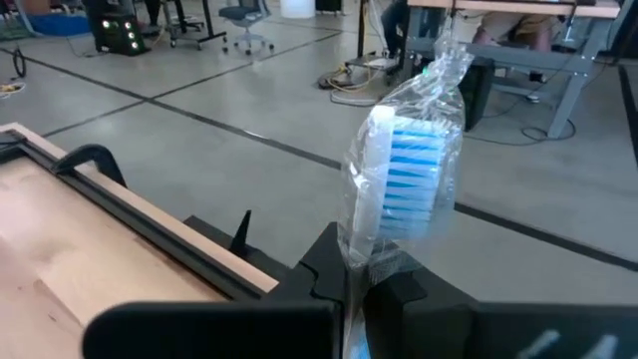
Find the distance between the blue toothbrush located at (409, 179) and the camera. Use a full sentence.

The depth of the blue toothbrush located at (409, 179) is 0.07m.

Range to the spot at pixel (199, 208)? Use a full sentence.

From where the picture was taken, the spot at pixel (199, 208) is about 1.72m away.

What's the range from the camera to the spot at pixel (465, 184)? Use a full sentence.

In camera coordinates, the spot at pixel (465, 184) has a depth of 1.89m.

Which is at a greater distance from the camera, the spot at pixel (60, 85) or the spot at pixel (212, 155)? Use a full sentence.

Of the spot at pixel (60, 85) and the spot at pixel (212, 155), the one farther from the camera is the spot at pixel (60, 85).

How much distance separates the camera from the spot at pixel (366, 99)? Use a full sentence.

From where the picture was taken, the spot at pixel (366, 99) is about 2.94m away.

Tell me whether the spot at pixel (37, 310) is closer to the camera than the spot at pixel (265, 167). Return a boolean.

true

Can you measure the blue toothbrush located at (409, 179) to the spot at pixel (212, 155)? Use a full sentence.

From the blue toothbrush located at (409, 179) to the spot at pixel (212, 155) it is 2.22m.

